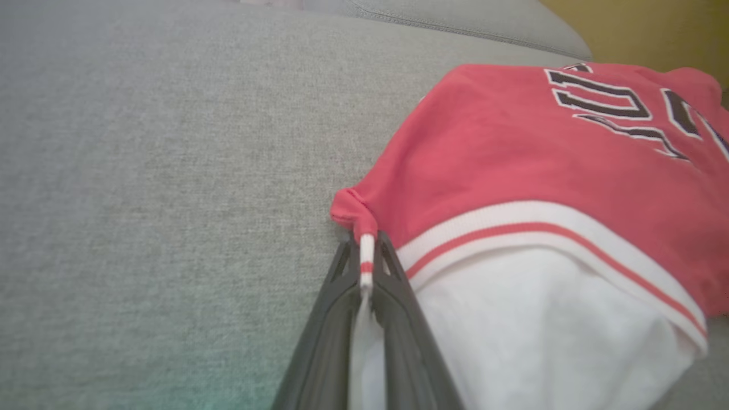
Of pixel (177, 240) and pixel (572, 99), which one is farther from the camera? Pixel (572, 99) is deeper.
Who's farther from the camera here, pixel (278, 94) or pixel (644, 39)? I'd go with pixel (644, 39).
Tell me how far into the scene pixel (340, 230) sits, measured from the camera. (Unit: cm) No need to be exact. That's 11 cm.
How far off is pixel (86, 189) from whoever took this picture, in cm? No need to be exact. About 10 cm from the camera.
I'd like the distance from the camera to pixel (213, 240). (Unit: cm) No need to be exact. The camera is 10 cm from pixel (213, 240).
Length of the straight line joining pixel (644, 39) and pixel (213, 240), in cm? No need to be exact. ~82 cm
